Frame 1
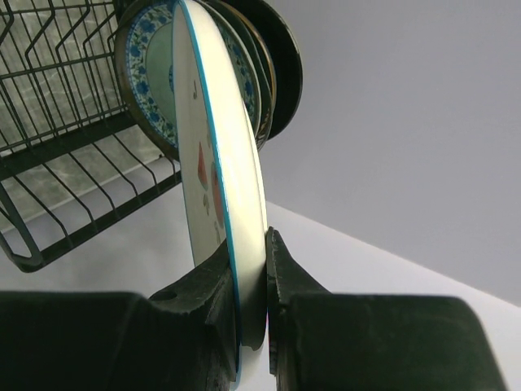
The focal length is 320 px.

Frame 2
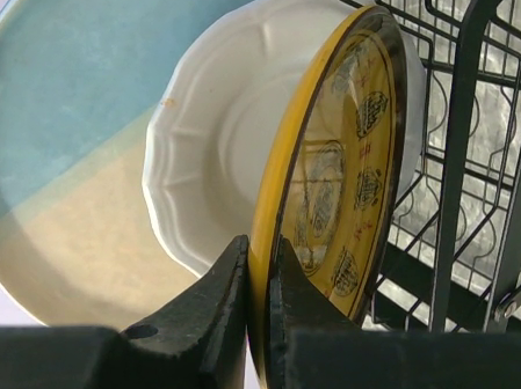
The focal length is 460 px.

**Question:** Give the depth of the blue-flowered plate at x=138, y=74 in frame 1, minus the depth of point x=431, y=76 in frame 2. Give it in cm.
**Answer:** -12.7

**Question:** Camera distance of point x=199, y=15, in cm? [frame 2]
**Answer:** 18.3

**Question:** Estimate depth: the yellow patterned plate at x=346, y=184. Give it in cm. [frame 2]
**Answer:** 19.9

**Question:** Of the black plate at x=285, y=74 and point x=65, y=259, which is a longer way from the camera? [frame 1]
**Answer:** point x=65, y=259

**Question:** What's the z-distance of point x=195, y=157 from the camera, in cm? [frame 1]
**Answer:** 22.0

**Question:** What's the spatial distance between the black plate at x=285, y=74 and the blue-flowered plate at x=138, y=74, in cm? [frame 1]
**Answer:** 13.8

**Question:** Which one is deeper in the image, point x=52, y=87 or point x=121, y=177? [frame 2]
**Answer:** point x=121, y=177

